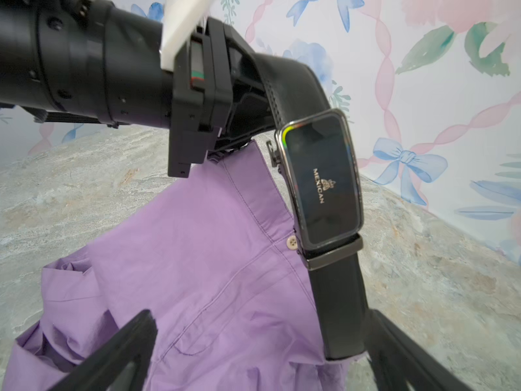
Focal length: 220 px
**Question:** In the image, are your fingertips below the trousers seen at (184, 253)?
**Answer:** Yes.

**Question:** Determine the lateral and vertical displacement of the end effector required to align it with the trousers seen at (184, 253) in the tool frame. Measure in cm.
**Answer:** 8.6 centimetres left and 6.9 centimetres down.

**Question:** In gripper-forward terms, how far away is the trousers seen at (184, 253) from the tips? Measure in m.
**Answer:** 0.122 metres.

